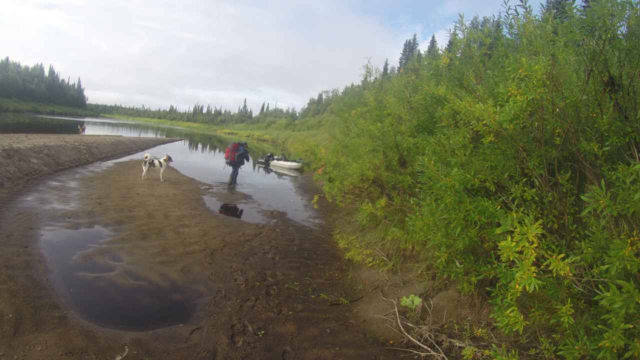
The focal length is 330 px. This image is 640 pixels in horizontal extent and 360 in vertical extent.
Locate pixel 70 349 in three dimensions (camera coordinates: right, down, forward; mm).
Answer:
(-3123, 2127, 4117)

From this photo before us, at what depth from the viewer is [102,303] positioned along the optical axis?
5.38m

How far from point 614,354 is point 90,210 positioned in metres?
12.0

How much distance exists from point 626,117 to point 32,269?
8.98 metres

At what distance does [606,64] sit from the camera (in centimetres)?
323

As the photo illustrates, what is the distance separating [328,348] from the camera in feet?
15.7

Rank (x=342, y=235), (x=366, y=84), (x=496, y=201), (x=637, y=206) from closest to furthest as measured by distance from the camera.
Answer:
(x=637, y=206)
(x=496, y=201)
(x=342, y=235)
(x=366, y=84)

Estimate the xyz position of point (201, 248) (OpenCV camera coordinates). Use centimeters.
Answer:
(-294, 170, 818)

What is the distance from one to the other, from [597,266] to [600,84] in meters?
1.83

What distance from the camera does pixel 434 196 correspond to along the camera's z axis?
14.8ft

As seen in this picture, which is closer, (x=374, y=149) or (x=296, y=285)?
(x=296, y=285)

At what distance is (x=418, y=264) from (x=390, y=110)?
364 centimetres

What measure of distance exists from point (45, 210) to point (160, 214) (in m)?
3.07

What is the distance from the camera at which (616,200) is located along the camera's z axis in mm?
2711

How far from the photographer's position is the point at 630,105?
3.18 m

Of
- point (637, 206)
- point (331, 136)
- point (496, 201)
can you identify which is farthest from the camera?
point (331, 136)

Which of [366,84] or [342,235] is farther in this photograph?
[366,84]

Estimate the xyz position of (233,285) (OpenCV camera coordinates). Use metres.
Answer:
(-1.70, 2.09, 6.48)

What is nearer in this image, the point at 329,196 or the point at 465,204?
the point at 465,204

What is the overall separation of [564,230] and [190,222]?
9.36 meters

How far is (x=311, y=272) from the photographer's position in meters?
7.61

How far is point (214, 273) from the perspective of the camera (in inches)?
272

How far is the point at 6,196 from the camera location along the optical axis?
10.4 metres
